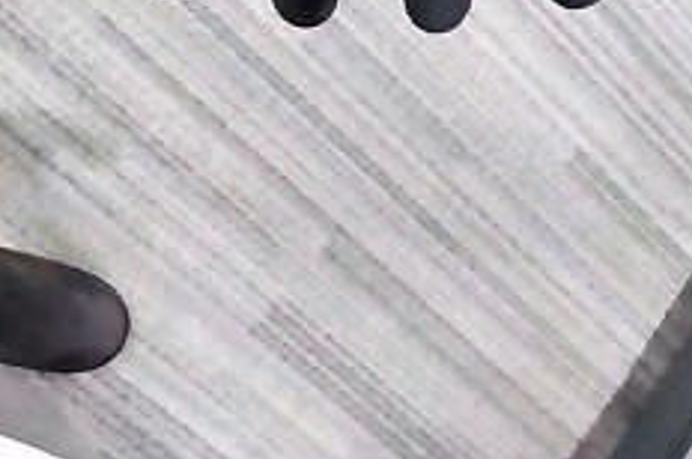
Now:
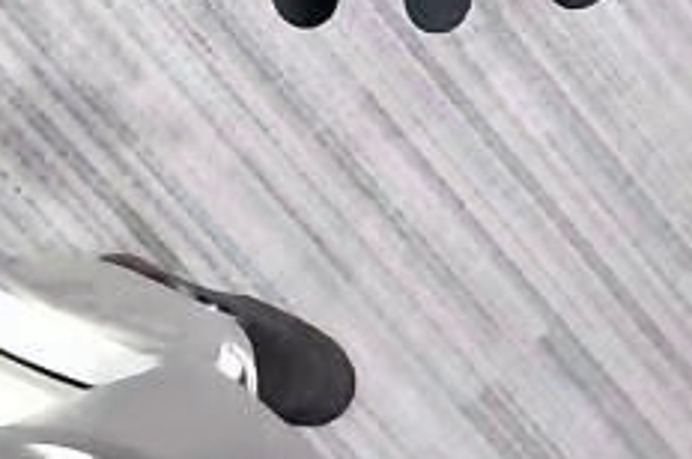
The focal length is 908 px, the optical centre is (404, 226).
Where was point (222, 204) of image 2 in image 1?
out of view
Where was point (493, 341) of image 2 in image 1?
[271, 258]
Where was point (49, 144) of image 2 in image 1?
out of view
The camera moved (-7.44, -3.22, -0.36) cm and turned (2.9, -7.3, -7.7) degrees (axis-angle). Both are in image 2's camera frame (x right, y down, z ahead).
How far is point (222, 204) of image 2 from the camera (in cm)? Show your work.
In image 1: out of view, so can't triangulate
Estimated depth ≈ 56.7 cm
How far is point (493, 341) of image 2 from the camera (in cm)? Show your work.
In image 1: (271, 258)
Lens distortion: small
Corrected for the turn = (271, 258) rotated by (-2.9, 7.3, 7.7) degrees = (381, 293)
Shift in x = 381 - 493 = -112 px
Pixels from centre = 381 - 404 = -23 px
Depth = (focal length × move right - pixels from centre × move ahead) / shift = (908 × (-7.44) - (-23) × (-0.36)) / (-112) = (-6755.52 - 8.28) / (-112) = -6763.8 / (-112) = 60.4 cm
